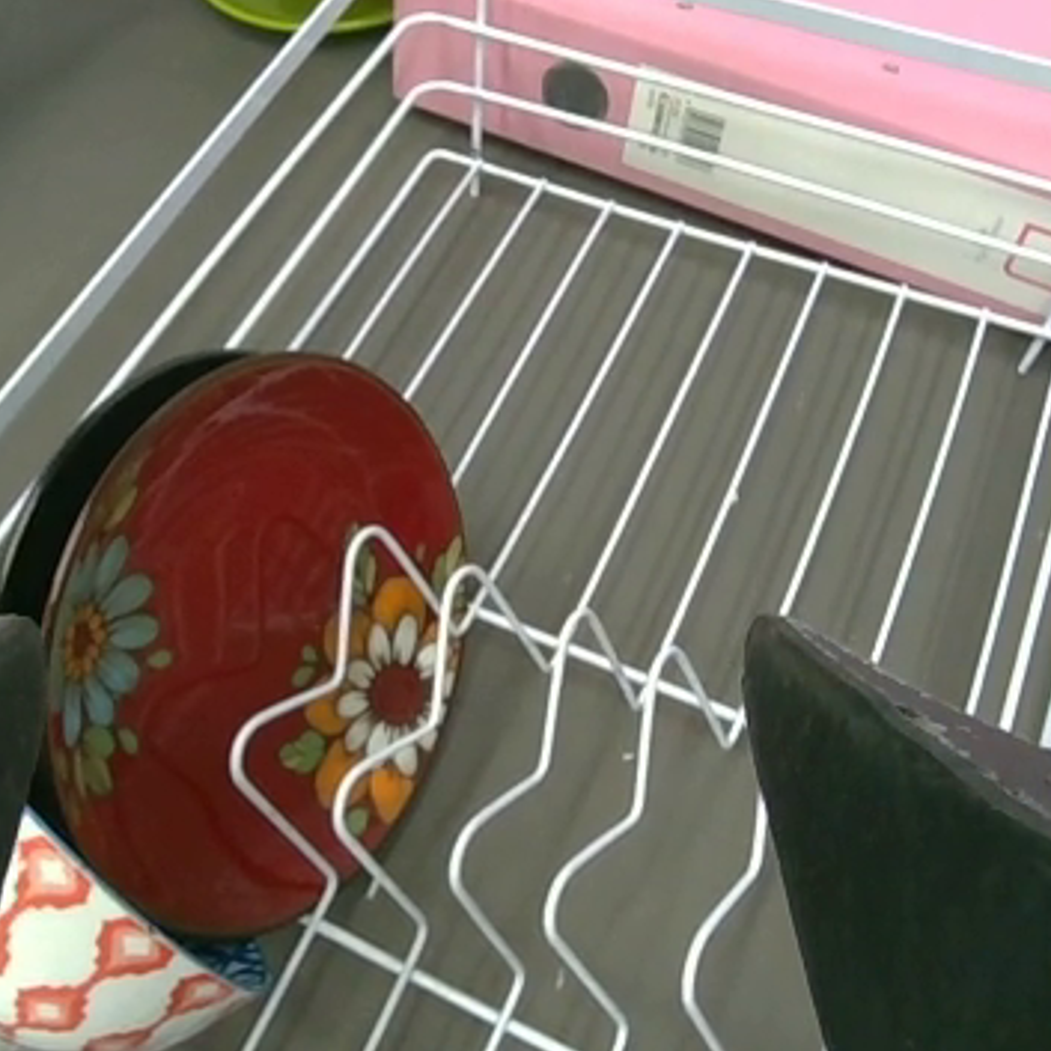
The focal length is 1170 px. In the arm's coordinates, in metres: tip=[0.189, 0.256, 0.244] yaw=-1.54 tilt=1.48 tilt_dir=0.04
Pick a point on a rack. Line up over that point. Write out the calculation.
Rack: at (704, 427)
Spot straight below the gripper: (452, 1001)
Gap right in the picture ≈ 0.097 m
Gap up in the picture ≈ 0.198 m
Picture right, in the arm's axes = (cos(yaw), sin(yaw)) = (cos(-1.54), sin(-1.54)) = (0.031, -1.000)
Picture up, in the arm's axes = (-sin(yaw), cos(yaw)) = (1.000, 0.031)
Move = gap right * picture right + gap up * picture up = 0.097 * (0.031, -1.000) + 0.198 * (1.000, 0.031) = (0.201, -0.091) m
Goal = tip + move = (0.189, 0.256) + (0.201, -0.091) = (0.390, 0.165) m
Distance to move = sqrt(0.201^2 + (-0.091)^2) = 0.221 m
Lined up before the move (within 0.02 m)? 0.221 >= 0.02, so no
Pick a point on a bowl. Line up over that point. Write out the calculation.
Bowl: at (81, 981)
Spot straight below the gripper: (452, 1001)
Gap right in the picture ≈ -0.074 m
Gap up in the picture ≈ -0.016 m
Picture right, in the arm's axes = (cos(yaw), sin(yaw)) = (cos(-1.54), sin(-1.54)) = (0.031, -1.000)
Picture up, in the arm's axes = (-sin(yaw), cos(yaw)) = (1.000, 0.031)
Move = gap right * picture right + gap up * picture up = -0.074 * (0.031, -1.000) + (-0.016) * (1.000, 0.031) = (-0.018, 0.074) m
Goal = tip + move = (0.189, 0.256) + (-0.018, 0.074) = (0.171, 0.330) m
Distance to move = sqrt((-0.018)^2 + 0.074^2) = 0.076 m
Lined up before the move (within 0.02 m)? 0.076 >= 0.02, so no
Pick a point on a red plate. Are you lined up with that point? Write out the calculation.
Red plate: at (200, 576)
Spot straight below the gripper: (452, 1001)
Gap right in the picture ≈ -0.060 m
Gap up in the picture ≈ 0.084 m
Picture right, in the arm's axes = (cos(yaw), sin(yaw)) = (cos(-1.54), sin(-1.54)) = (0.031, -1.000)
Picture up, in the arm's axes = (-sin(yaw), cos(yaw)) = (1.000, 0.031)
Move = gap right * picture right + gap up * picture up = -0.060 * (0.031, -1.000) + 0.084 * (1.000, 0.031) = (0.082, 0.063) m
Goal = tip + move = (0.189, 0.256) + (0.082, 0.063) = (0.271, 0.319) m
Distance to move = sqrt(0.082^2 + 0.063^2) = 0.103 m
Lined up (within 0.02 m)? 0.103 >= 0.02, so no
